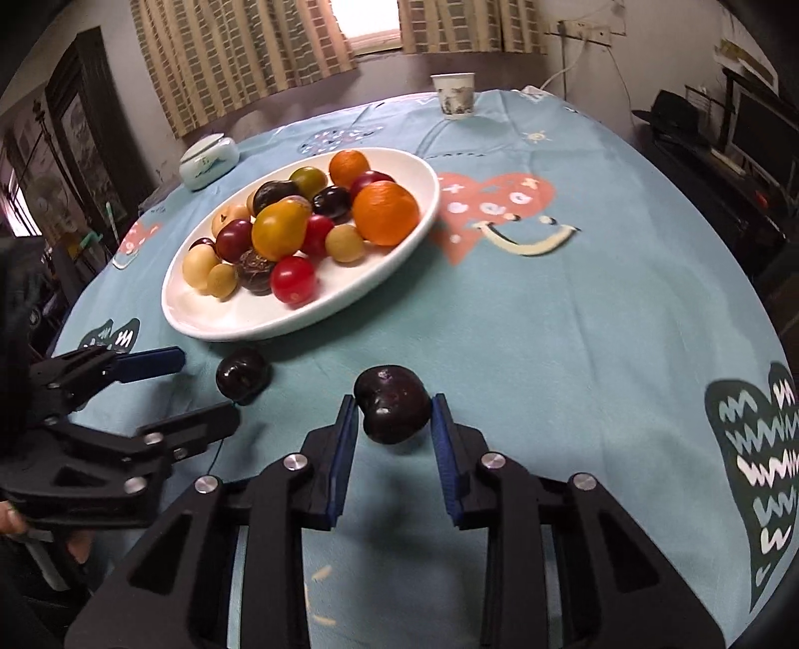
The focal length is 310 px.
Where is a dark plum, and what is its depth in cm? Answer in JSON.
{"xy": [392, 410], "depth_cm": 10.8}
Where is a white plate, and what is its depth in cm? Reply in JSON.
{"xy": [350, 295], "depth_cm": 16.0}
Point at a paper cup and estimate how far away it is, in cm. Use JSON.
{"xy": [452, 96], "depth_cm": 38.2}
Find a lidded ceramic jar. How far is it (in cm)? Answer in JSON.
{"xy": [207, 156], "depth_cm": 44.4}
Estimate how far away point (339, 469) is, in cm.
8.0
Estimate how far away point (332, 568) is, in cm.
10.2
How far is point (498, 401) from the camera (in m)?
0.136
